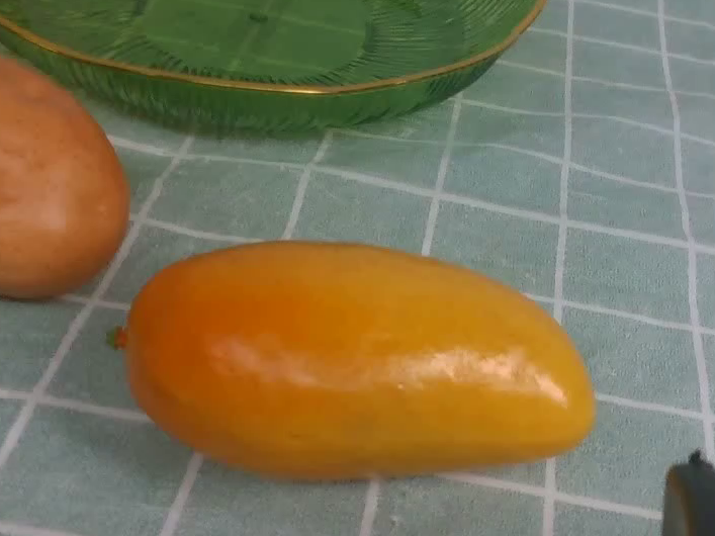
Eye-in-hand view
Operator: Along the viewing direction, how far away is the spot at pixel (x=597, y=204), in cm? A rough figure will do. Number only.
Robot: 34
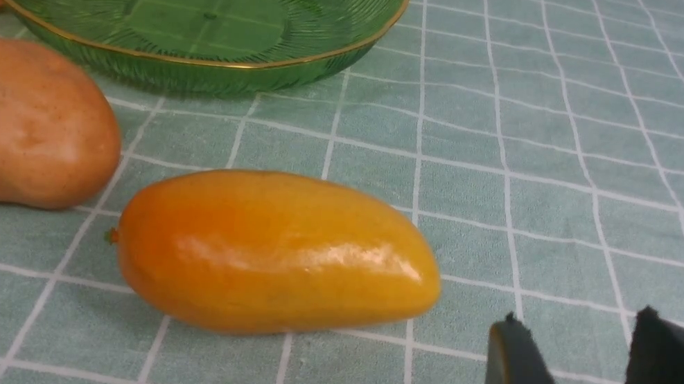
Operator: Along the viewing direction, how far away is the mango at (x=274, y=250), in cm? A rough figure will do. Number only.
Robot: 21
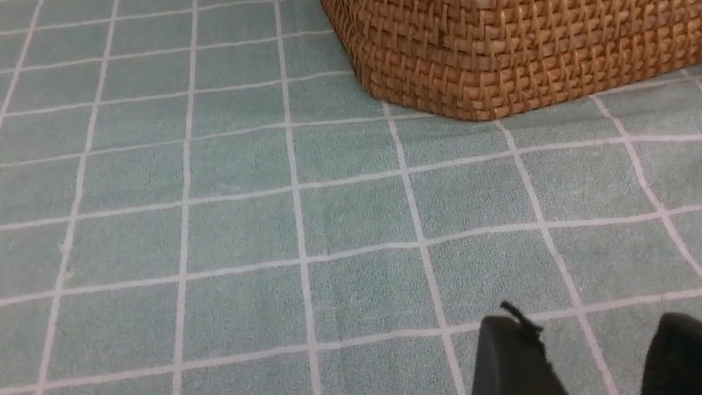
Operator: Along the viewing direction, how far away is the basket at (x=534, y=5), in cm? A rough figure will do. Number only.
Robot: 29
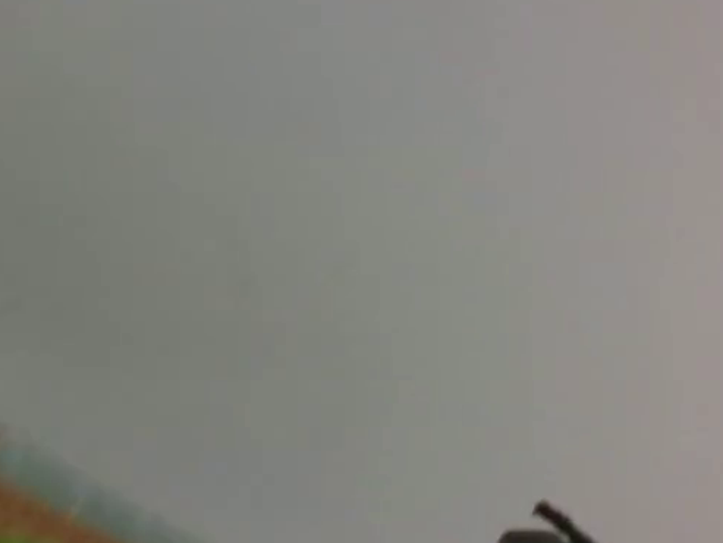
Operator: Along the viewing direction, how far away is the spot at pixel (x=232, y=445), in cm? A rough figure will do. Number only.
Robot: 78
